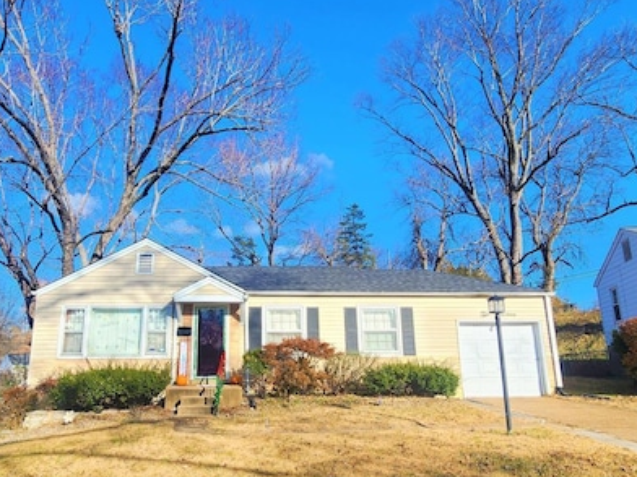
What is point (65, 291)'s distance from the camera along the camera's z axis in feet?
42.4

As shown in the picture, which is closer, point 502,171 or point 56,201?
point 56,201

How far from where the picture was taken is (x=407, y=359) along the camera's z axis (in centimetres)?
1443

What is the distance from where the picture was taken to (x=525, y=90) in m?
23.3

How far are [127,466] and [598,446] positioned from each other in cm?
756

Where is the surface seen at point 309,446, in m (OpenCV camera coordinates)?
(-0.17, 3.54, 7.28)

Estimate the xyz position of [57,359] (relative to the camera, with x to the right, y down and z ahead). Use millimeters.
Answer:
(-7711, 3603, 12301)

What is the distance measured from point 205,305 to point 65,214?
22.8ft

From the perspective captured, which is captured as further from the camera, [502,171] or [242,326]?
[502,171]

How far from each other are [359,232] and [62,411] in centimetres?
3374

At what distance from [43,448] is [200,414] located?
3.63 meters

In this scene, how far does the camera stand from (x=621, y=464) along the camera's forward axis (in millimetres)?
6383

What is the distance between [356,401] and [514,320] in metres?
6.38

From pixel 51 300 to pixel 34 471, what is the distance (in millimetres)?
7619

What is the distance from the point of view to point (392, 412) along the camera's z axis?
10679mm

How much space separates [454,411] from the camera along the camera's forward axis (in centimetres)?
1110

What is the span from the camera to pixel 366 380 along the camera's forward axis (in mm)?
13410

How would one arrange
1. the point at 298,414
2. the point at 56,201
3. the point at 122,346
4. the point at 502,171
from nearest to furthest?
the point at 298,414, the point at 122,346, the point at 56,201, the point at 502,171

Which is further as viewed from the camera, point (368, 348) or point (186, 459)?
point (368, 348)

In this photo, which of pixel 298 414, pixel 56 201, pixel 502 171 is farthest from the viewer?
pixel 502 171

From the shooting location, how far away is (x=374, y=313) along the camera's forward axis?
14805 millimetres

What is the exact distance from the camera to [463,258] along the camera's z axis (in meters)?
31.7

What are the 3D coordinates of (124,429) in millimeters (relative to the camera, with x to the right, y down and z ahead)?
(-4110, 4054, 8809)
